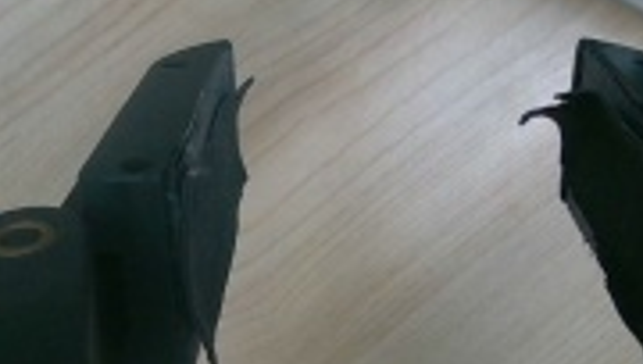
Q1. How far does point x=426, y=255 lie from the point of view of this shot (centimetres)? Digits only.
A1. 18.9

Q2. dist point x=348, y=108 to point x=462, y=198 (centimetres)? Digits only.
A2. 3.5

Q3. Camera-to-point x=462, y=198 range (centimetres)? Digits only.
A3. 18.7

Q4. Between point x=334, y=69 and point x=619, y=269, which is nearer the lens?
A4. point x=619, y=269

Q5. Checking: how far is point x=348, y=108 from my camera right now (centimetres)? Digits only.
A5. 18.0

